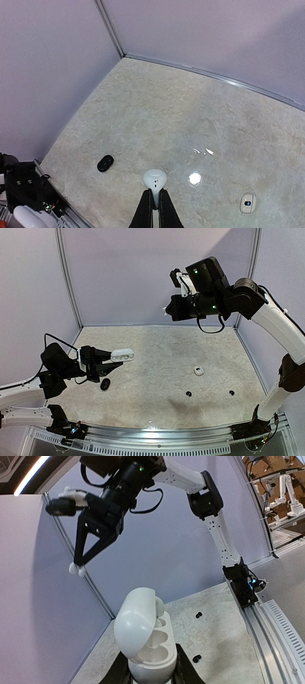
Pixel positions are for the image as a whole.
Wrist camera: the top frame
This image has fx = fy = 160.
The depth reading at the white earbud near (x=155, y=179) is 95 mm.
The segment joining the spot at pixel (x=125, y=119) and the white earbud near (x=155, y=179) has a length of 532 mm.
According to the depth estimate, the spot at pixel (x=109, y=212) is 434 mm from the camera.
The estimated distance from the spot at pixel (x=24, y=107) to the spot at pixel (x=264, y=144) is 890 mm.
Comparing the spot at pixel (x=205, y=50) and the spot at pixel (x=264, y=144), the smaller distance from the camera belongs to the spot at pixel (x=264, y=144).
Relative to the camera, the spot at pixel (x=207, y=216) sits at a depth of 373 mm.
